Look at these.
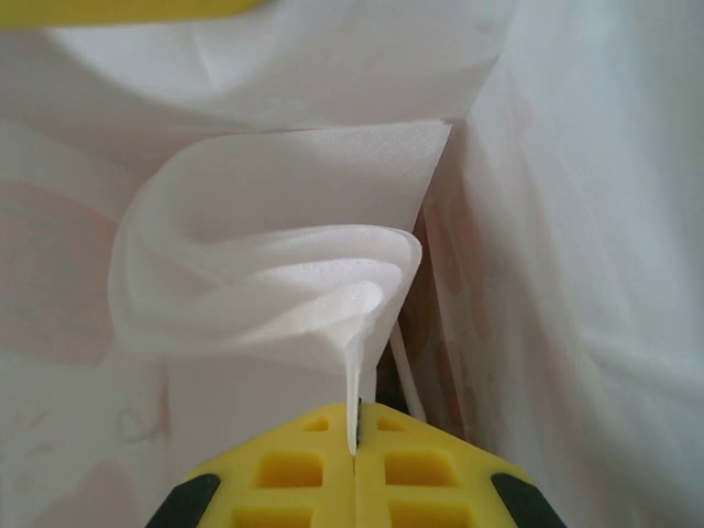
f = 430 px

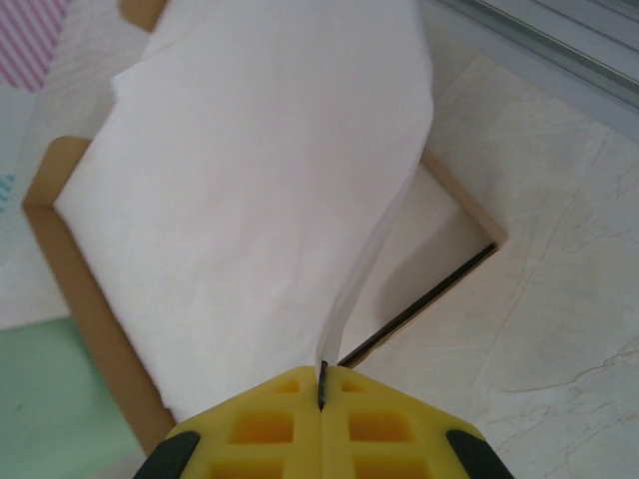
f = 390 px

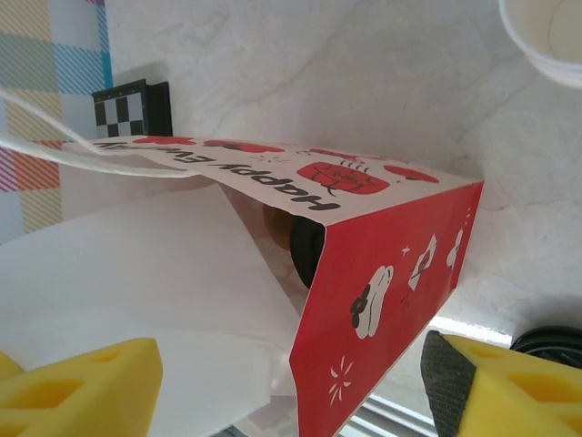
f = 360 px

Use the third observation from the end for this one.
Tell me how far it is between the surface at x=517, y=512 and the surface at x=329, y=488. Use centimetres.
Around 2.5cm.

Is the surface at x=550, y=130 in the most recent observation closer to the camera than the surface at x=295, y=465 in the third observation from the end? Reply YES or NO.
NO.

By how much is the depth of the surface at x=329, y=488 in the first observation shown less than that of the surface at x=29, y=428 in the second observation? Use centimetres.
13.3cm.

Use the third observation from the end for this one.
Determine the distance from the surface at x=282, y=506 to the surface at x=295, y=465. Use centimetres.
Around 1.4cm.

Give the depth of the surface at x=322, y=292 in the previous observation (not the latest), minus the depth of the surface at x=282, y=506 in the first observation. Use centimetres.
12.5cm.

